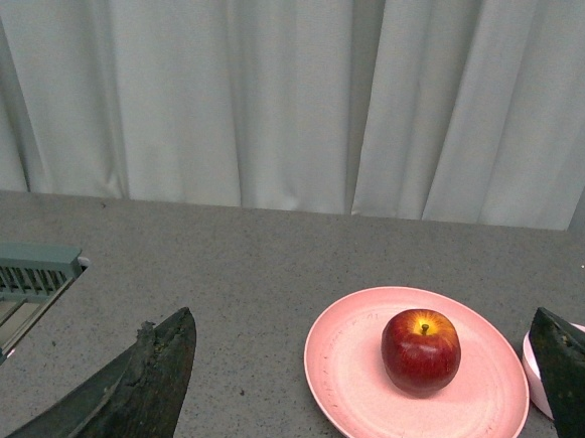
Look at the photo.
Next target the apple near (419, 342): what gripper-frame move gets the fingertips there (cm)? -> 8.0 cm to the right; 19.6 cm down; 19.9 cm forward.
Next target the plate near (457, 428): what gripper-frame move gets the fingertips there (cm)? -> 11.8 cm to the right; 27.0 cm down; 16.2 cm forward.
